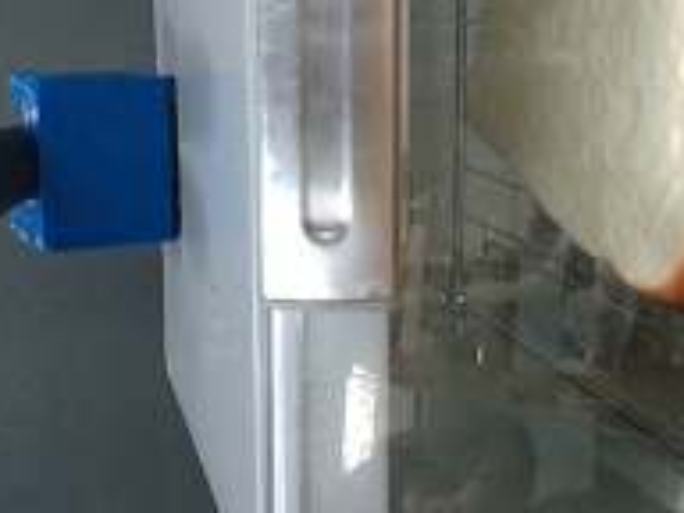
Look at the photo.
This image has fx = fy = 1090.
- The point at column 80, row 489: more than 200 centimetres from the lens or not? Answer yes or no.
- no
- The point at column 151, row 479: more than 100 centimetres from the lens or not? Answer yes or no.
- no
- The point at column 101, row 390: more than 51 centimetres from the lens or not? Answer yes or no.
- yes
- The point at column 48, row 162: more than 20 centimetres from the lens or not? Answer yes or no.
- yes
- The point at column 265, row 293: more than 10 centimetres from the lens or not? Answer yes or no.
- yes
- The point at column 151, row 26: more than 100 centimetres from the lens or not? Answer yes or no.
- no
